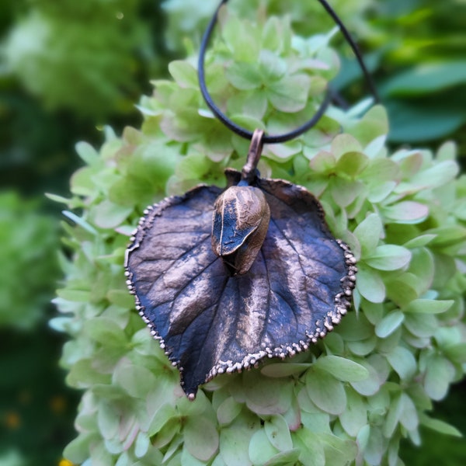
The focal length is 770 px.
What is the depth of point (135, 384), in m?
0.204
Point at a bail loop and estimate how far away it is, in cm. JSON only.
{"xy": [252, 157], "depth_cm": 21.4}
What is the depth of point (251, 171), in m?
0.211
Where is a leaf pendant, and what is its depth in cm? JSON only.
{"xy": [237, 276], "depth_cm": 20.3}
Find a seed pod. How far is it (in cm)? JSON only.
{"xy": [239, 227], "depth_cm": 19.6}
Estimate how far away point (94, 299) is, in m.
0.220
